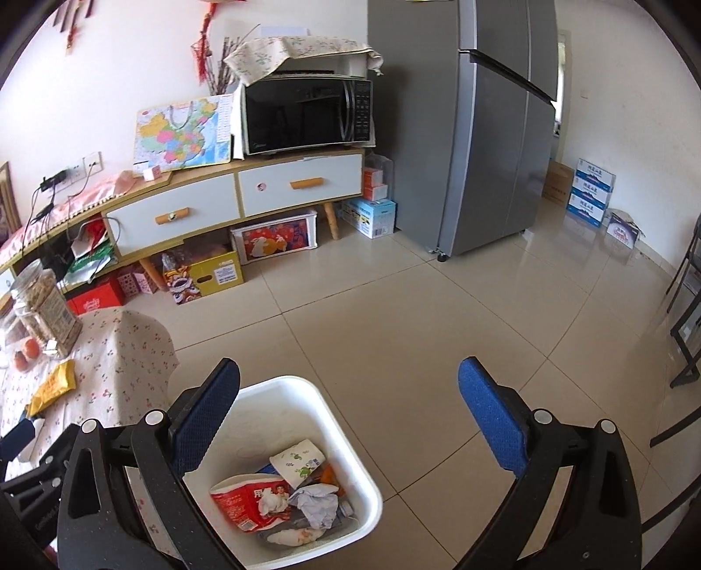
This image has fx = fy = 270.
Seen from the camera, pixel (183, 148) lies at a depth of 75.9 centimeters.
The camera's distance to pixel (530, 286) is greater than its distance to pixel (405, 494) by 51.9 centimeters.
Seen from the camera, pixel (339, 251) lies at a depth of 108.8 centimeters.
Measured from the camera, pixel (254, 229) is 95.4 centimeters away.
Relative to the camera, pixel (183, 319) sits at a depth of 75.4 centimeters.
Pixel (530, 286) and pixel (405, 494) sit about 89.9 centimeters from each other.
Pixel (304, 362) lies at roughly 66.0 centimeters from the camera.
